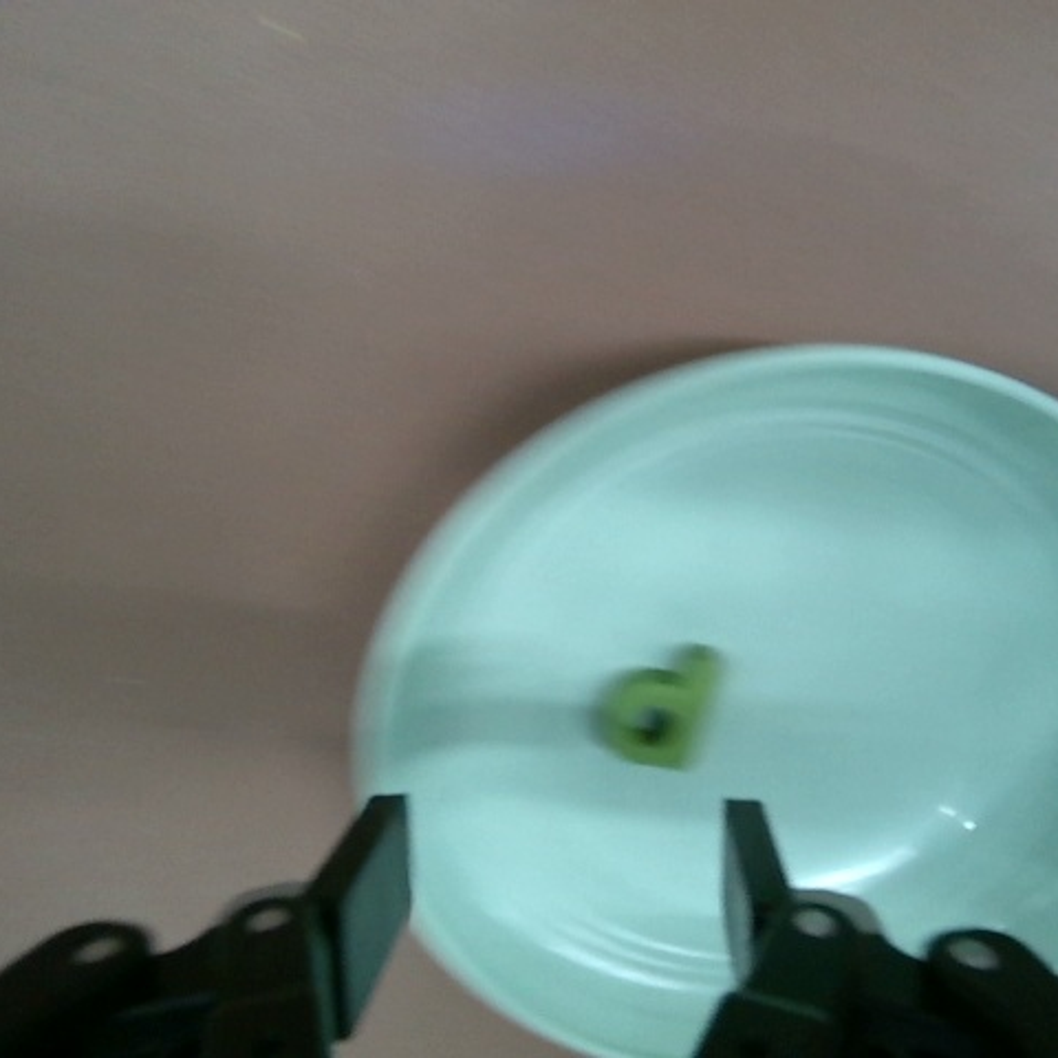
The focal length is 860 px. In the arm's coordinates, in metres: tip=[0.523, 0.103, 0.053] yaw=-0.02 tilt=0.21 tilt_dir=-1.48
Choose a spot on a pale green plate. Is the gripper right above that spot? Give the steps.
Pale green plate: at (975, 552)
Where the gripper would land: (576, 707)
Offset right in the image ≈ 0.095 m
Offset up in the image ≈ 0.039 m
Image right, in the arm's axes = (cos(yaw), sin(yaw)) = (cos(-0.02), sin(-0.02)) = (1.000, -0.020)
Image up, in the arm's axes = (-sin(yaw), cos(yaw)) = (0.020, 1.000)
Move = offset right · image right + offset up · image up = 0.095 · (1.000, -0.020) + 0.039 · (0.020, 1.000) = (0.096, 0.037) m
Goal = tip + move = (0.523, 0.103) + (0.096, 0.037) = (0.619, 0.140) m
Length of the move = √(0.096² + 0.037²) = 0.103 m
Lined up (within 0.02 m)? 0.103 ≥ 0.02, so no
